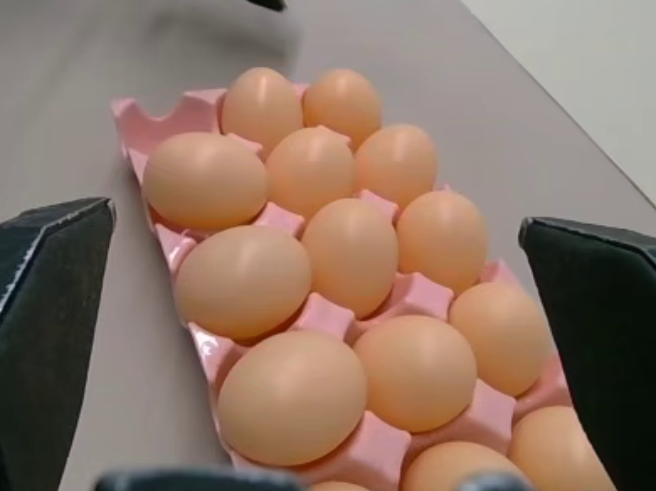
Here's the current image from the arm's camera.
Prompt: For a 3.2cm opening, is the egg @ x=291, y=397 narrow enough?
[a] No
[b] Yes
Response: a

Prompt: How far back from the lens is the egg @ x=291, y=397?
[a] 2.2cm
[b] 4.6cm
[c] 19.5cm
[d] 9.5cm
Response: c

